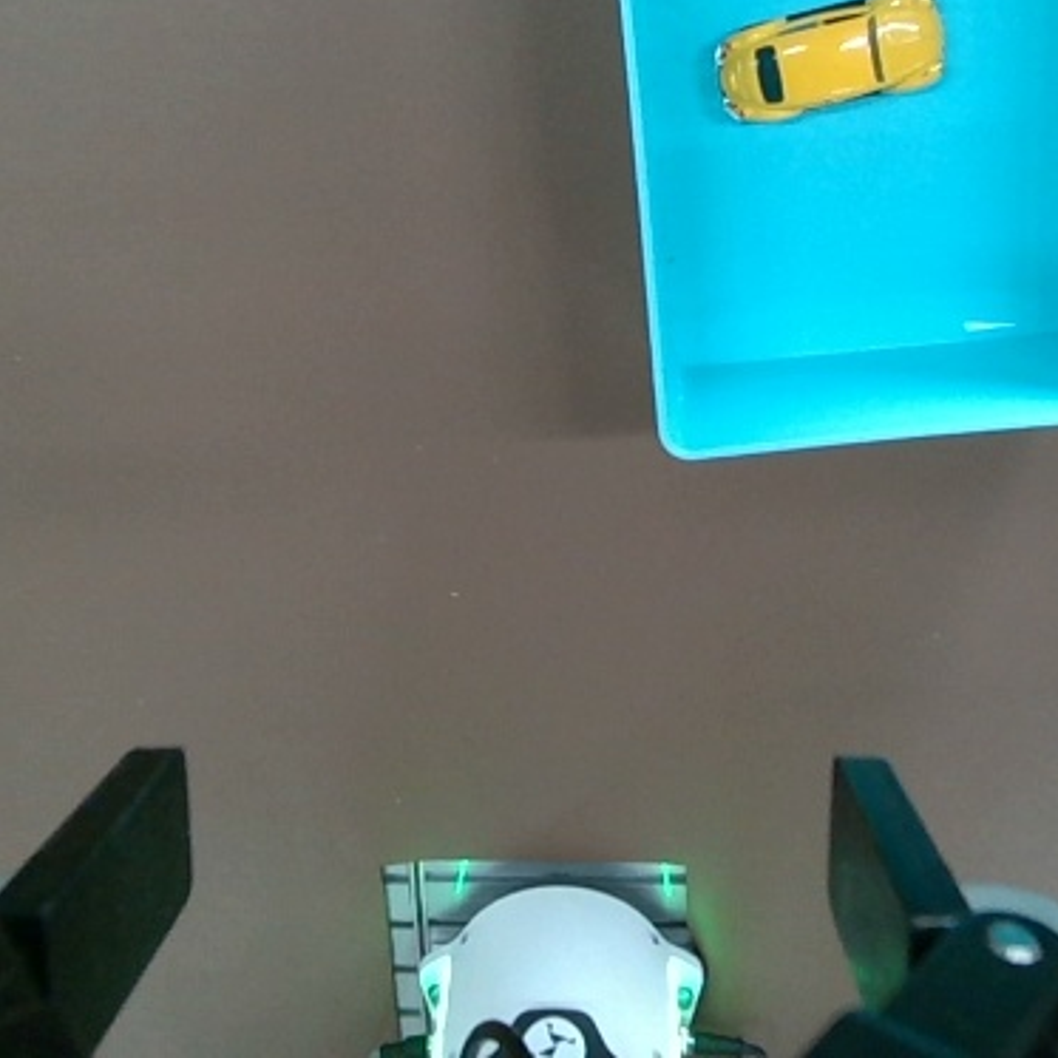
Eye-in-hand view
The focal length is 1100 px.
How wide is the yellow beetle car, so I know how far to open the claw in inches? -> Best guess: 1.7 inches.
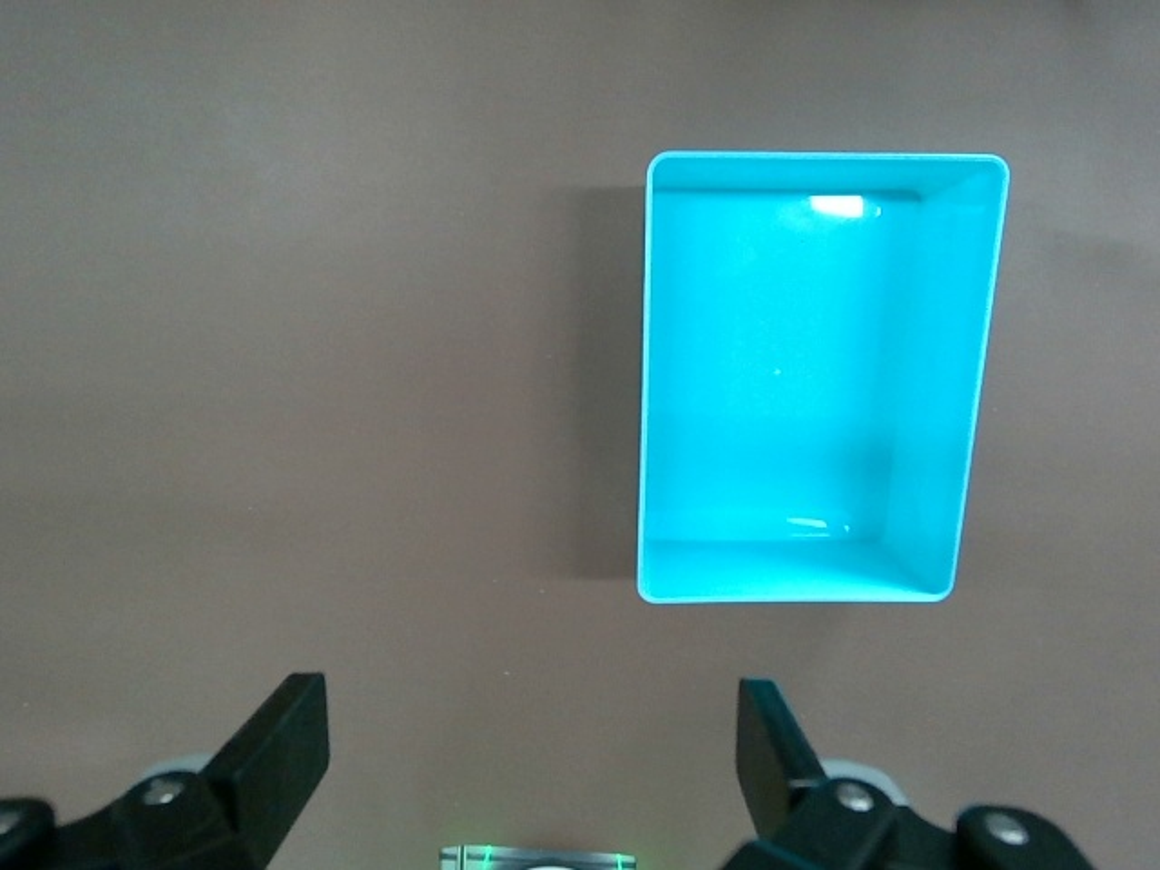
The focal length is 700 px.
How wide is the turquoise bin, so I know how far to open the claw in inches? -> Best guess: 9.9 inches.
